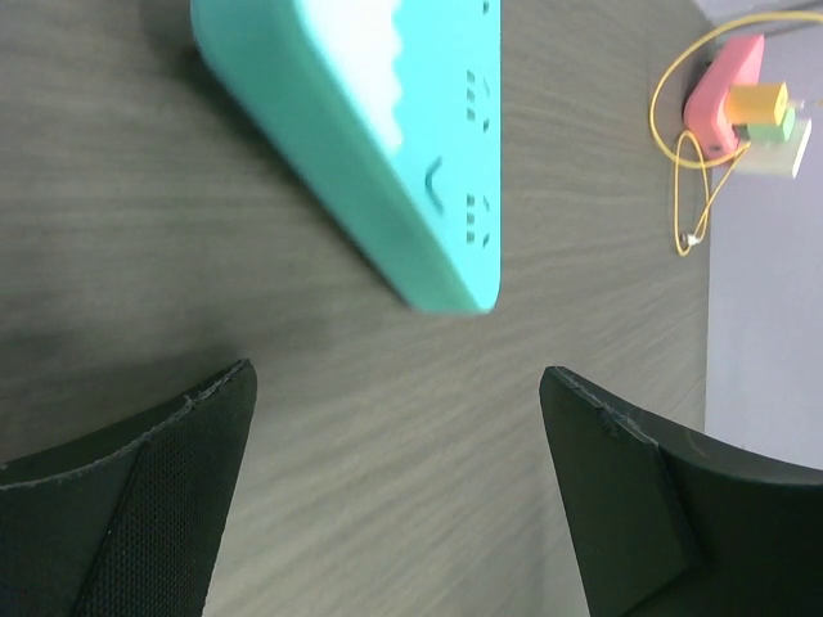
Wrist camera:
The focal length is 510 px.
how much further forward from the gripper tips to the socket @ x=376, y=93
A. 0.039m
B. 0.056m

A

